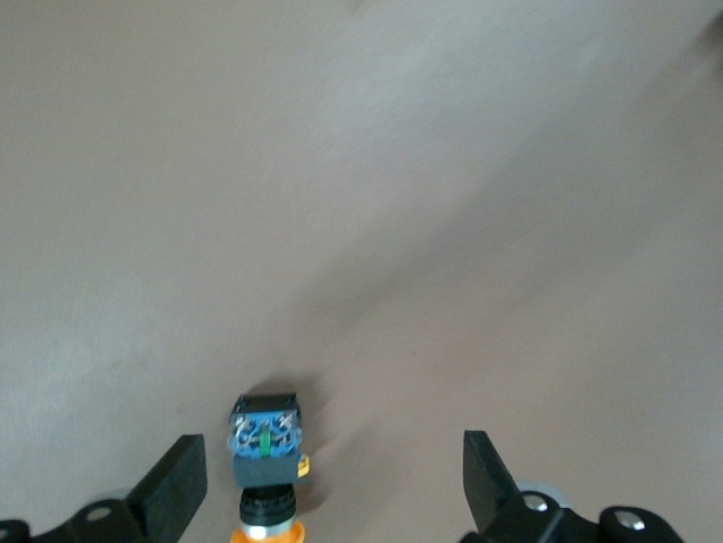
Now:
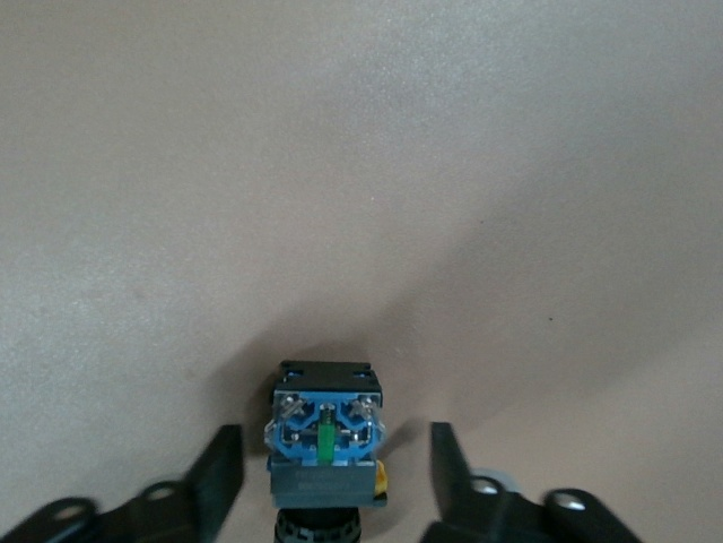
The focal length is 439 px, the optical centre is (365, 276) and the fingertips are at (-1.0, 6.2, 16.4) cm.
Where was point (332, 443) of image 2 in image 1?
[269, 444]
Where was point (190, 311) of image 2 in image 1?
[176, 370]
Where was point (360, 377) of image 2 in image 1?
[287, 401]
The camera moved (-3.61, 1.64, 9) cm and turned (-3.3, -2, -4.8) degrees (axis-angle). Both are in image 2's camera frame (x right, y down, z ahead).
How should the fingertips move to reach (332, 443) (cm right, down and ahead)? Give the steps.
Match in image 1: (269, 444)
Lens distortion: small
Corrected for the turn = (269, 444) rotated by (3.3, 2, 4.8) degrees = (274, 407)
Disparity in x = 274 - 332 = -58 px
Pixels from centre = 274 - 365 = -91 px
Depth = (focal length * move right - pixels from centre * move ahead) / disparity = (439 * (-3.61) - (-91) * 9) / (-58) = (-1584.79 - (-819)) / (-58) = -765.79 / (-58) = 13.2 cm
Right of the camera = (x - centre x) * depth / focal length = (332 - 365) * 13.2 / 439 = -1.0 cm
Down from the camera = (y - centre y) * depth / focal length = (443 - 276) * 13.2 / 439 = 5.0 cm
Offset = (right, down, depth) - fingertips = (-1.0, 5.0, 13.2) - (-1.0, 6.2, 16.4) = (0.0, -1.2, -3.2) cm
Between the fingers? maybe
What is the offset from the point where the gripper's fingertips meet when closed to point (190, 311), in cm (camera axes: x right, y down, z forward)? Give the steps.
Match in image 1: (176, 370)
Lens distortion: small
Corrected for the turn = (176, 370) rotated by (3.3, 2, 4.8) degrees = (190, 328)
Disparity in y = 328 - 311 = 17 px
Pixels from centre = 328 - 276 = 52 px
Depth = (focal length * move down - pixels from centre * move ahead) / disparity = (439 * 1.64 - 52 * 9) / 17 = (719.96 - 468) / 17 = 251.96 / 17 = 14.8 cm
Right of the camera = (x - centre x) * depth / focal length = (190 - 365) * 14.8 / 439 = -5.9 cm
Down from the camera = (y - centre y) * depth / focal length = (311 - 276) * 14.8 / 439 = 1.2 cm
Offset = (right, down, depth) - fingertips = (-5.9, 1.2, 14.8) - (-1.0, 6.2, 16.4) = (-4.9, -5.0, -1.6) cm
Between the fingers? no
